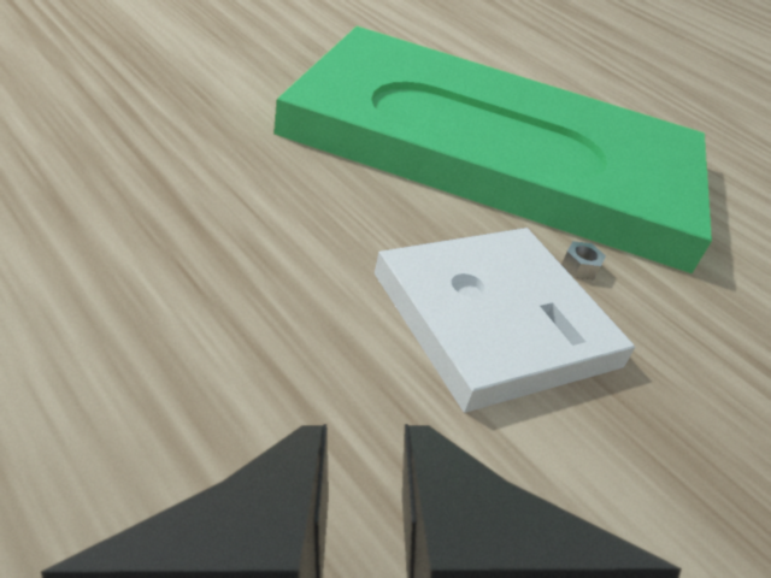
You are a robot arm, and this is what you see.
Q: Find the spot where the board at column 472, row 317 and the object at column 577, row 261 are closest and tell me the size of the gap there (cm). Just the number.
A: 1.0
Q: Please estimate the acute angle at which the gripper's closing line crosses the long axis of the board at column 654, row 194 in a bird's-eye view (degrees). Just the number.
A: 19
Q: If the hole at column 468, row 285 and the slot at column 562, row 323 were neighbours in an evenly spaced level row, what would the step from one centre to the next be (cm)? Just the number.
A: 3.1
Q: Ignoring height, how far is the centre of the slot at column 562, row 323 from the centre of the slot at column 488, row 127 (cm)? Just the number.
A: 10.7
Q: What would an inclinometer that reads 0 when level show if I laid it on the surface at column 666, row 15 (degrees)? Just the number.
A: 0
